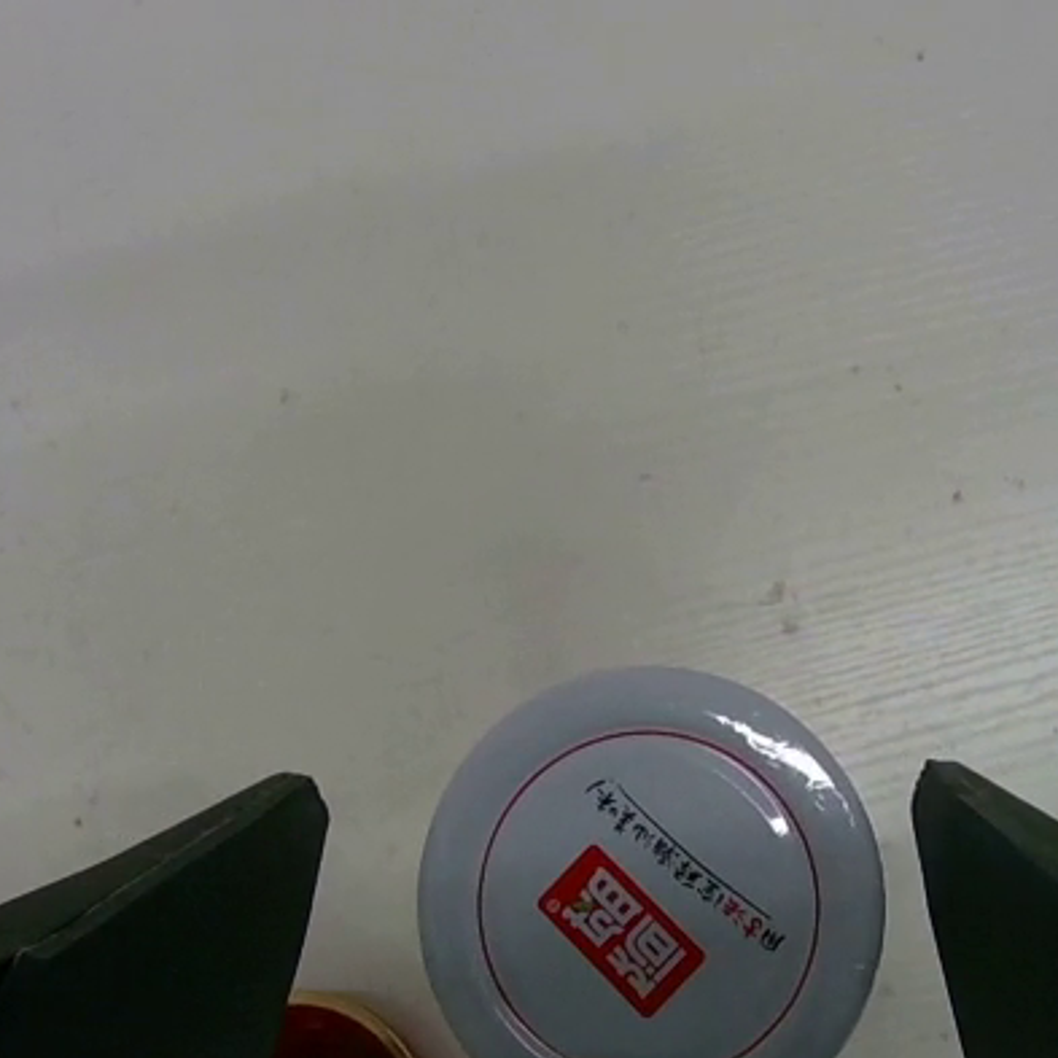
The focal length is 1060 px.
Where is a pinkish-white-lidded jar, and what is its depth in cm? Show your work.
Position in the image: (650, 903)
Endpoints: (421, 907), (881, 907)
Size in the image = 881 - 421 = 460 px
True size ~ 6.0 cm
Depth = focal length * true size / size in the image = 1060 * 6.0 / 460 = 13.8 cm
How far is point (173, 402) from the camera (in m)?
0.266
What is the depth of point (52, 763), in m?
0.255
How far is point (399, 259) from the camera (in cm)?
26.4
